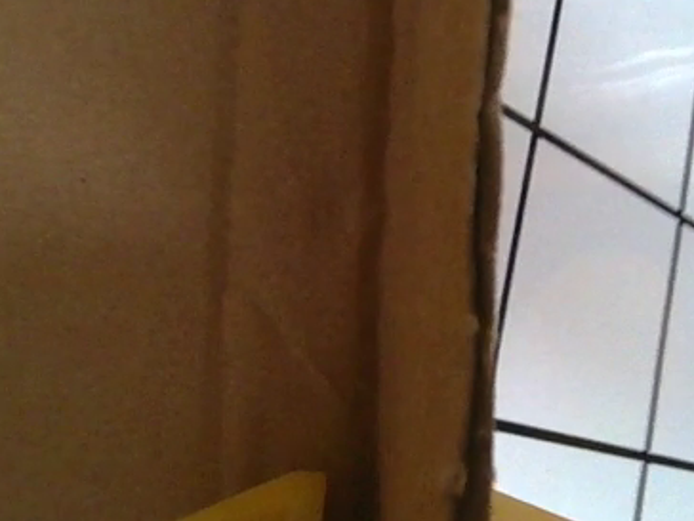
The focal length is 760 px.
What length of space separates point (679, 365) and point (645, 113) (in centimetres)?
10.6

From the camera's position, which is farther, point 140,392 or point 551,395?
point 551,395

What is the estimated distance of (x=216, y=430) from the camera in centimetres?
17.3

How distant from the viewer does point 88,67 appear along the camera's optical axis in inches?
6.33

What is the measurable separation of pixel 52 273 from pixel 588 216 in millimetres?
193

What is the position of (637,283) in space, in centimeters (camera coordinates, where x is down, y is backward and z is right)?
(0.9, -29.7, 11.5)

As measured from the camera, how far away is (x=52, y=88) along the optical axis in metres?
0.16

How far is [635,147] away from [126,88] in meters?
0.21

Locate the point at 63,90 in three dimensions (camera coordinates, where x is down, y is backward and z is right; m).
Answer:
(-0.036, -0.158, -0.060)

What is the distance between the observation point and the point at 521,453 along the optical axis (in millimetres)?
254

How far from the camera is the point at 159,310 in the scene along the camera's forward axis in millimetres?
168

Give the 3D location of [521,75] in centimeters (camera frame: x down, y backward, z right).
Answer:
(-6.3, -25.3, 5.9)

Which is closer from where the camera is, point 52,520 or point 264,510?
point 264,510

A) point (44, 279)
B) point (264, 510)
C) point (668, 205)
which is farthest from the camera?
point (668, 205)

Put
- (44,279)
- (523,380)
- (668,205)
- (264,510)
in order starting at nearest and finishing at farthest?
(264,510), (44,279), (523,380), (668,205)

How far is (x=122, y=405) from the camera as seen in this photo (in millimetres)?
164

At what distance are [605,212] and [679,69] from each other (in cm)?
8.4

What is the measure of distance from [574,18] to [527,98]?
43 mm

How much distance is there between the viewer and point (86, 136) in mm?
160

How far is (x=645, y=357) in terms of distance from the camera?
301mm

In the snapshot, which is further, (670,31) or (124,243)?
(670,31)

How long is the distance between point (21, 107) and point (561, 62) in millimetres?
187

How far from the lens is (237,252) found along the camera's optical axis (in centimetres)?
17.2
